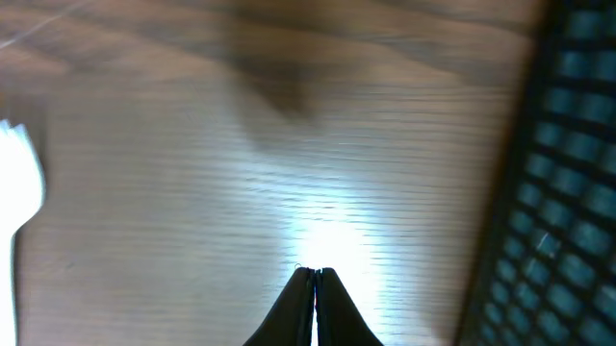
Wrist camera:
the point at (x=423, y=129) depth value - 0.137 m
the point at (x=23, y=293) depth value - 0.163 m
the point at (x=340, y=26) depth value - 0.121 m
